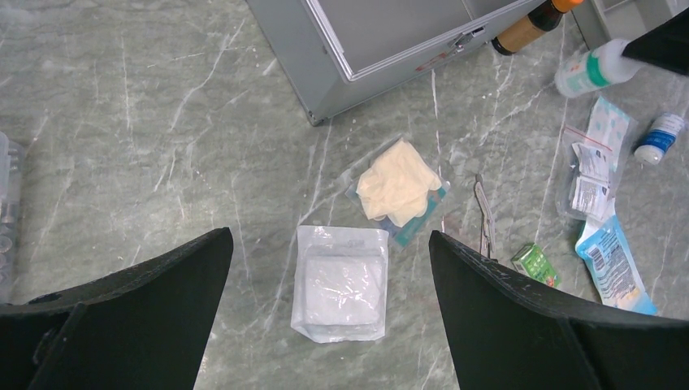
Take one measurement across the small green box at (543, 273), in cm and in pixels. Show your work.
Physical span ~ 6.1 cm
Endpoints: (520, 250), (556, 286)
Span in pixels = sqrt((556 - 520)**2 + (286 - 250)**2) = 51 px
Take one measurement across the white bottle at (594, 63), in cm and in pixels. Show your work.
Physical span ~ 4.1 cm
Endpoints: (590, 52), (604, 86)
Span in pixels = sqrt((604 - 590)**2 + (86 - 52)**2) = 37 px
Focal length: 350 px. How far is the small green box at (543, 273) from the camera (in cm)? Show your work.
Distance = focal length * physical span / span in pixels = 350 * 6.1 / 51 = 41.9 cm
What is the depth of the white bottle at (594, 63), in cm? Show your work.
Distance = focal length * physical span / span in pixels = 350 * 4.1 / 37 = 38.8 cm
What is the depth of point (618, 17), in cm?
51.0
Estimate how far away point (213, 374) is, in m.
0.311
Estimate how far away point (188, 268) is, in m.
0.109
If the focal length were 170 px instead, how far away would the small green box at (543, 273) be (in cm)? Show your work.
Distance = focal length * physical span / span in pixels = 170 * 6.1 / 51 = 20.3 cm
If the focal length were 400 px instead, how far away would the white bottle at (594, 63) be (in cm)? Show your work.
Distance = focal length * physical span / span in pixels = 400 * 4.1 / 37 = 44.3 cm
